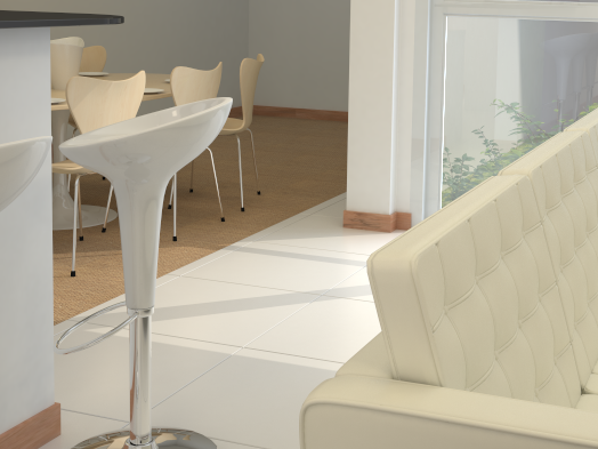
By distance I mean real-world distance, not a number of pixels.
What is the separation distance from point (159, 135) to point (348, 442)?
123 cm

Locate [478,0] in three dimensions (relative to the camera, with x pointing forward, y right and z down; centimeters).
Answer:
(521, 95, -118)

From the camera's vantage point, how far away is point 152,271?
2764mm

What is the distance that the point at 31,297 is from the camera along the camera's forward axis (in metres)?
2.95

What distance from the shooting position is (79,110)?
4.62 metres

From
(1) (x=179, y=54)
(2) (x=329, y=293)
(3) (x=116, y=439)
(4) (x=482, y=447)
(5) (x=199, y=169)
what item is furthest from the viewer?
(1) (x=179, y=54)

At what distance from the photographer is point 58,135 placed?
5.75 m

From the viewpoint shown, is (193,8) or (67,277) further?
(193,8)

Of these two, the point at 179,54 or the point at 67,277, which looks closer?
the point at 67,277

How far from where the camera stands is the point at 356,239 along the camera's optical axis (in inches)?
212

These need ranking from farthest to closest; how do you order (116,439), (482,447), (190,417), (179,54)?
1. (179,54)
2. (190,417)
3. (116,439)
4. (482,447)

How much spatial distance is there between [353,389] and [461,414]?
17cm

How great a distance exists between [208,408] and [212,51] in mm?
6855

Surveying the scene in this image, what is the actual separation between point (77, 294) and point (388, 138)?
1.86 m

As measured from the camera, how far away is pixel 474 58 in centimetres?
530

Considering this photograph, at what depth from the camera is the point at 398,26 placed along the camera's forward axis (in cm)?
535

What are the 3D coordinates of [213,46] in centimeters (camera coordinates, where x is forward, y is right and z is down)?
(976, -82, -172)

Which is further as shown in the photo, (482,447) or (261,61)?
(261,61)

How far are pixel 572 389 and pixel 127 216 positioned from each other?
1223mm

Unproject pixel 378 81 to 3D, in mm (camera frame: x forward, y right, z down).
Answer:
(5391, 423, -765)

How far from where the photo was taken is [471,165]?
5423 millimetres

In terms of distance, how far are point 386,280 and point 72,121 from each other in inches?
208

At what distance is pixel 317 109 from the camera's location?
10190 mm
